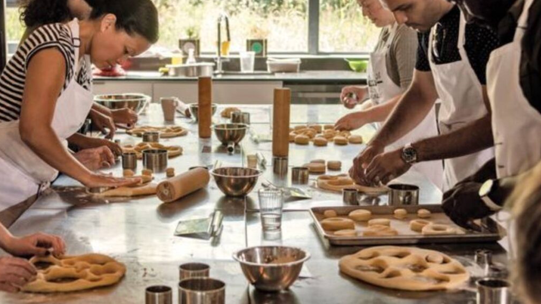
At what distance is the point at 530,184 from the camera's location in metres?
0.88

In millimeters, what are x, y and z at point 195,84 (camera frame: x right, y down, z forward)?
(-565, -508, 6406)

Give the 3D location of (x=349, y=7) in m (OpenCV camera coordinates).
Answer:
(0.68, -1.23, 7.21)

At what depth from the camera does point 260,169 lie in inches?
134

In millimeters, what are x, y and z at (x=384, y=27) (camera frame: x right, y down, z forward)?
(603, -656, 4473)

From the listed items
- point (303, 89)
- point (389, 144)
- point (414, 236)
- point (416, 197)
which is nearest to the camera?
point (414, 236)

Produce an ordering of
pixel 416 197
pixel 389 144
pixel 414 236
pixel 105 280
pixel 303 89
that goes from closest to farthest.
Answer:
pixel 105 280 → pixel 414 236 → pixel 416 197 → pixel 389 144 → pixel 303 89

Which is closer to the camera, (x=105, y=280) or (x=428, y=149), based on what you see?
(x=105, y=280)

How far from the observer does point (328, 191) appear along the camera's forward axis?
10.2 feet

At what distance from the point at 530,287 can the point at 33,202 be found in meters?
2.38

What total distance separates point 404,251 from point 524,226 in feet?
4.63

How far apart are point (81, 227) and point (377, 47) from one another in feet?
8.20

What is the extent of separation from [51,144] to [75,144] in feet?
3.01

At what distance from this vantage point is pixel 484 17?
210cm

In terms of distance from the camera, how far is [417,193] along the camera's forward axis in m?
2.82

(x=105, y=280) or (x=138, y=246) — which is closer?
(x=105, y=280)

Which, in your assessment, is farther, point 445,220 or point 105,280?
point 445,220

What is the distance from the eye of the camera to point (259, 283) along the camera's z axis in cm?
192

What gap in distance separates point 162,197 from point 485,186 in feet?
3.93

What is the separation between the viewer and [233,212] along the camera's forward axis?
9.11 ft

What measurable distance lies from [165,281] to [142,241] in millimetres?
388

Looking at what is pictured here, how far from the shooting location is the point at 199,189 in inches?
122

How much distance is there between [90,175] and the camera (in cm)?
290
